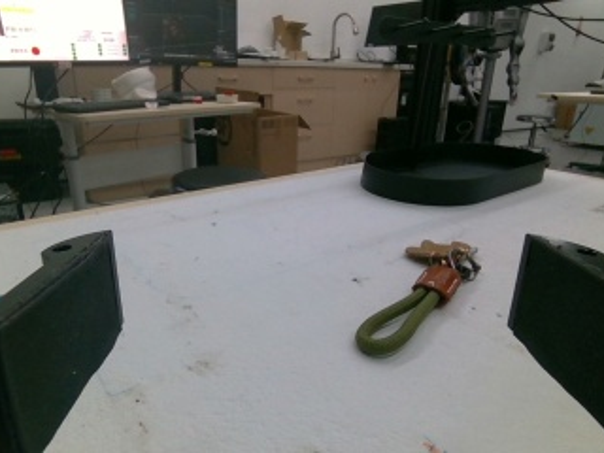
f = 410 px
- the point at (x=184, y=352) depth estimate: 21 cm
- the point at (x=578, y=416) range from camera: 18 cm
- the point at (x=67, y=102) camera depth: 149 cm
